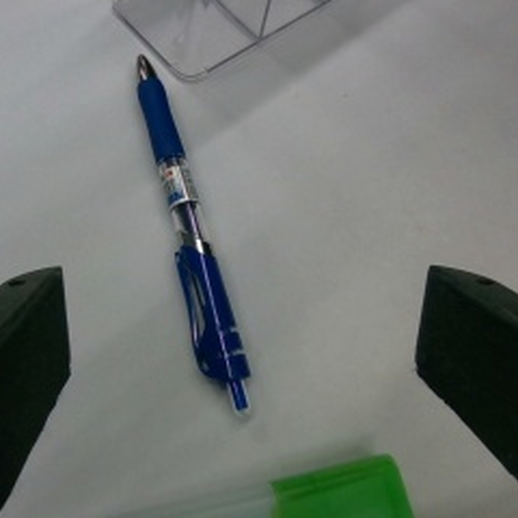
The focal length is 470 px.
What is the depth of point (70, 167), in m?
0.185
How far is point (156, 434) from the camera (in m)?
0.151
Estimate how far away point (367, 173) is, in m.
0.195
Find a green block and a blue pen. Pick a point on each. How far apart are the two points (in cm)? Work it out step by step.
Green block: pixel (355, 491), depth ≈ 13.7 cm
Blue pen: pixel (221, 361), depth ≈ 15.5 cm
Gap in the image plane ≈ 5.2 cm
Depth gap = 15.5 − 13.7 = 1.8 cm
Distance = √(gap in the image plane² + depth gap²) = √(5.2² + 1.8²) = 5.5 cm
